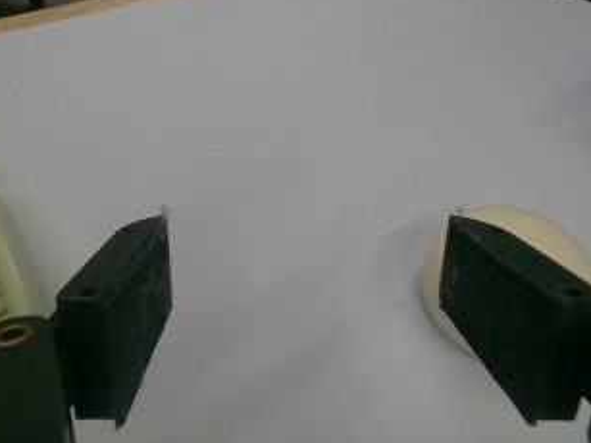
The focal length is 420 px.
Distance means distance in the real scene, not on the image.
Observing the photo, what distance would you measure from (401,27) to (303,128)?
0.543 feet

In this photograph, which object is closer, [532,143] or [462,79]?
[532,143]

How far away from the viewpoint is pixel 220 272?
19.6cm

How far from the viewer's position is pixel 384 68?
32.0 centimetres

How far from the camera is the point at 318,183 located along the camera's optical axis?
239 millimetres

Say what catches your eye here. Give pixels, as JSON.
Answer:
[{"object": "ball", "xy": [530, 241]}]

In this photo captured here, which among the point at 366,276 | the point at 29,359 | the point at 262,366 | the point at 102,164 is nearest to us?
the point at 29,359

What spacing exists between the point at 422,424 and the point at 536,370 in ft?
0.335

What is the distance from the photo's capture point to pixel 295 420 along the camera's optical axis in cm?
15.9

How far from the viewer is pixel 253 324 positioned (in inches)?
7.15

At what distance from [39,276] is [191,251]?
7.1 cm

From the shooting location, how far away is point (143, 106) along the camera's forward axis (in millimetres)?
268

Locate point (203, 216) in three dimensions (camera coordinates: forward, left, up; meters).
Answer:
(0.216, 0.049, 0.003)

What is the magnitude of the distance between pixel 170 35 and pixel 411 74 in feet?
0.624

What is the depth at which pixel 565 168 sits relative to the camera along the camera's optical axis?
0.875ft

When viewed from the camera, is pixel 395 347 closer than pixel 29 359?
No

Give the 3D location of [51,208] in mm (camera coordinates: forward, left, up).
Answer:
(209, 128, 7)

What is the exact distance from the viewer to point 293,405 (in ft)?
0.534
